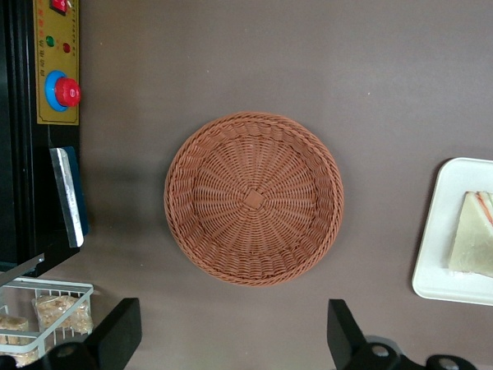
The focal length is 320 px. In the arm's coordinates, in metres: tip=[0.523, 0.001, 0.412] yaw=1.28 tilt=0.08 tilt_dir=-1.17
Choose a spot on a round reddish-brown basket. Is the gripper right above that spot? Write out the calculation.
Round reddish-brown basket: pixel (255, 192)
Going straight down, the gripper lands at: (266, 182)
Error right in the picture ≈ -0.020 m
Error up in the picture ≈ -0.018 m
Picture right, in the arm's axes = (cos(yaw), sin(yaw)) = (cos(1.28), sin(1.28)) = (0.287, 0.958)
Picture up, in the arm's axes = (-sin(yaw), cos(yaw)) = (-0.958, 0.287)
Move = error right × picture right + error up × picture up = -0.020 × (0.287, 0.958) + (-0.018) × (-0.958, 0.287) = (0.012, -0.024) m
New position = tip + move = (0.523, 0.001) + (0.012, -0.024) = (0.535, -0.023) m
Distance to move = √(0.012² + (-0.024)²) = 0.027 m
Lined up (within 0.02 m)? 0.027 ≥ 0.02, so no
